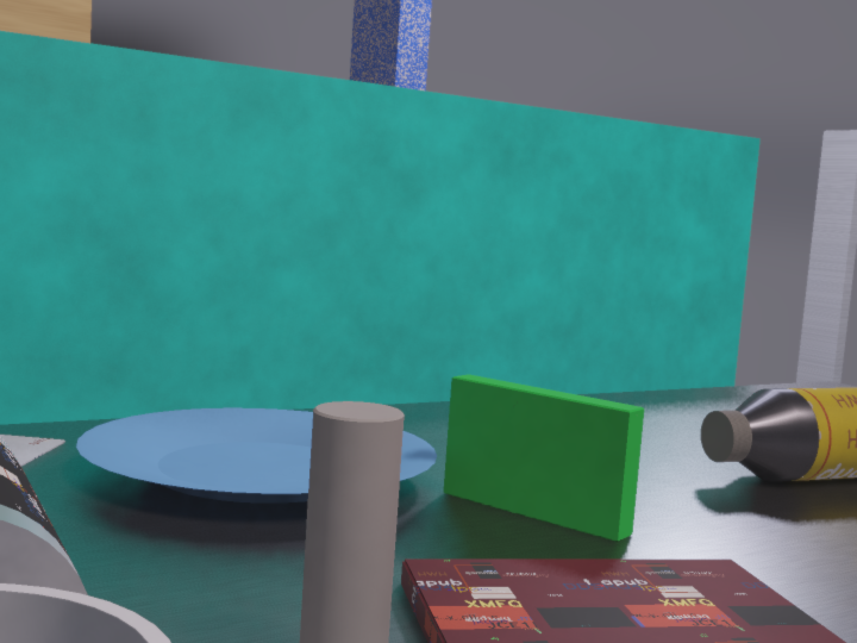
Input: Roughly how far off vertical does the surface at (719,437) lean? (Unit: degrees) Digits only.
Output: 0
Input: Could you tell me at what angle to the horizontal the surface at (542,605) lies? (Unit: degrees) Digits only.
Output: 0
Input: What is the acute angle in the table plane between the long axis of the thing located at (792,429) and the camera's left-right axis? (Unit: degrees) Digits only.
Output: 23
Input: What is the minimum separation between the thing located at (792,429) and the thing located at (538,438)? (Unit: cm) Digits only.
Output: 12.4
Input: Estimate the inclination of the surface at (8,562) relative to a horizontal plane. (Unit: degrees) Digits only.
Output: 90
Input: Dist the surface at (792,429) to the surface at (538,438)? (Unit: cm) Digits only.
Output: 17.8
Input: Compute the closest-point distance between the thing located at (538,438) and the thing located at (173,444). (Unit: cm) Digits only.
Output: 0.6
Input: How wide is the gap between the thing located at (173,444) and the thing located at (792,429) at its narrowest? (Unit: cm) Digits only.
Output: 16.4
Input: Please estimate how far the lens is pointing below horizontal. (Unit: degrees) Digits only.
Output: 6
